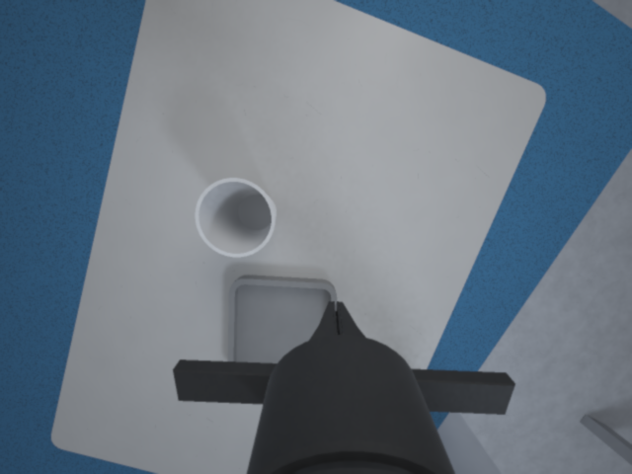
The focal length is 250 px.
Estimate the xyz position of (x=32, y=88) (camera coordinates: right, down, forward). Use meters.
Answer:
(-0.303, -0.159, 0.269)

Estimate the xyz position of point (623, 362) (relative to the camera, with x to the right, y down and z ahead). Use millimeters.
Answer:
(1474, 604, 1209)

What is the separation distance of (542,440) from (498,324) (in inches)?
62.71

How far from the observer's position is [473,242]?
306 millimetres

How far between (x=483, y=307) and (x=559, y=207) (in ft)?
0.49

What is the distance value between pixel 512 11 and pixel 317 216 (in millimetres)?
301

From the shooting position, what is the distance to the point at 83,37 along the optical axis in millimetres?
263

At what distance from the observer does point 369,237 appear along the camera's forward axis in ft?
0.99

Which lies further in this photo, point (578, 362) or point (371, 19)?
point (578, 362)

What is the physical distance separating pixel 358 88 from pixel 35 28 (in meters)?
0.34

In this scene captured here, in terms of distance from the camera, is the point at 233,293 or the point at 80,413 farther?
the point at 80,413

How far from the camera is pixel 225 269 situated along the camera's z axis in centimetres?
30.4

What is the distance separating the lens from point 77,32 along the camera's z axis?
0.860 ft

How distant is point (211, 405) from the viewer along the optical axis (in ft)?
1.09

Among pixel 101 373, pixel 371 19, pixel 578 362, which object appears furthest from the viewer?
pixel 578 362

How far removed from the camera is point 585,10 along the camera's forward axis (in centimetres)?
27.0

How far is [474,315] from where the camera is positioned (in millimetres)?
321
